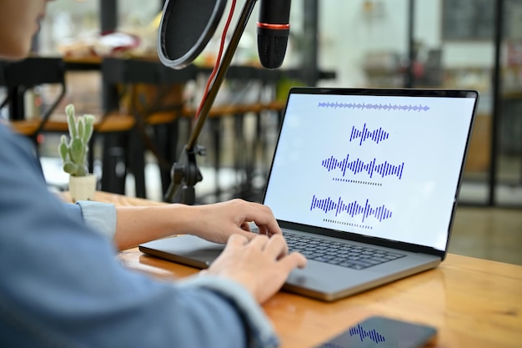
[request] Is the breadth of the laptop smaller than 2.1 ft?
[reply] Yes
